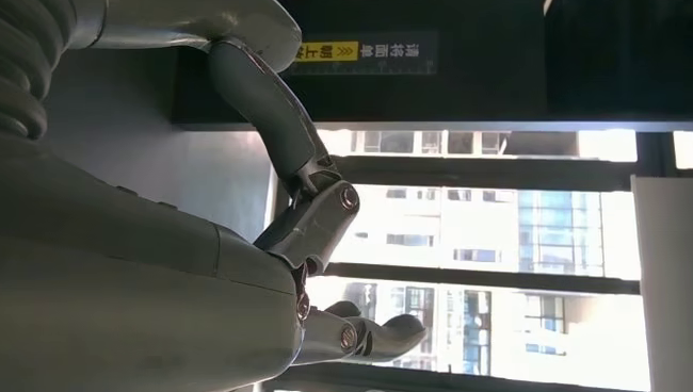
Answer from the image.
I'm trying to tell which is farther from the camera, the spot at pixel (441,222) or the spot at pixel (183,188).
The spot at pixel (441,222).
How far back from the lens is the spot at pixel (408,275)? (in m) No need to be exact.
2.2m.
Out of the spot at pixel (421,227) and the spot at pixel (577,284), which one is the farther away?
The spot at pixel (421,227).
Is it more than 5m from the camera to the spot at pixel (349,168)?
No.
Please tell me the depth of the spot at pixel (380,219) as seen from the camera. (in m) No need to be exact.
2.3m.
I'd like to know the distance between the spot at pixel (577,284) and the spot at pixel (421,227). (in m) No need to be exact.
0.7m.
